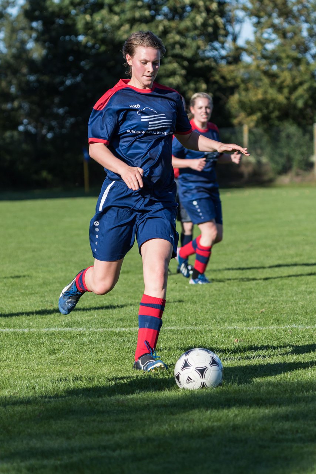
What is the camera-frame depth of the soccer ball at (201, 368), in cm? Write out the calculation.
Edges: (174, 369), (223, 369)
True span across the view ≈ 29.2 cm
Span in pixels = 223 - 174 = 49 px
Focal length ≈ 1300 px
Depth = focal length × true span / span in pixels = 1300 × 29.2 / 49 = 774.7 cm
